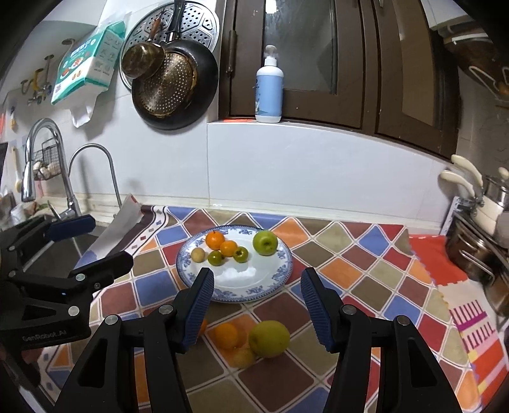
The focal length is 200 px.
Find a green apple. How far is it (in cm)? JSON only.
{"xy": [264, 241], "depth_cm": 36.7}
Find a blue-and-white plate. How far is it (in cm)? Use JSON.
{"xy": [251, 280], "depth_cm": 32.4}
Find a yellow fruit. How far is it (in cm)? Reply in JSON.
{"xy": [269, 337], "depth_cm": 19.1}
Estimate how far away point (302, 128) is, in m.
0.377
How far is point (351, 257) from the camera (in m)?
0.387
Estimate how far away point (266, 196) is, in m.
0.460
